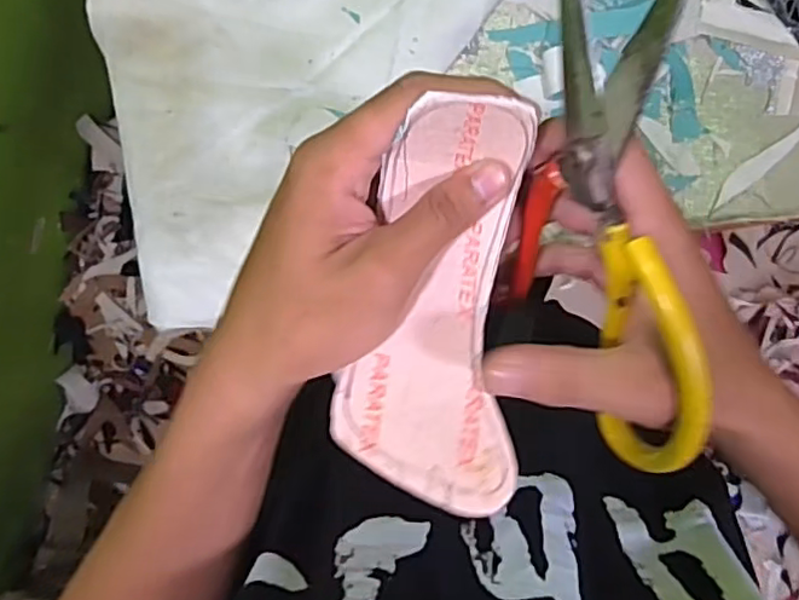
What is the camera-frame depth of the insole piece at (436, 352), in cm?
25.7
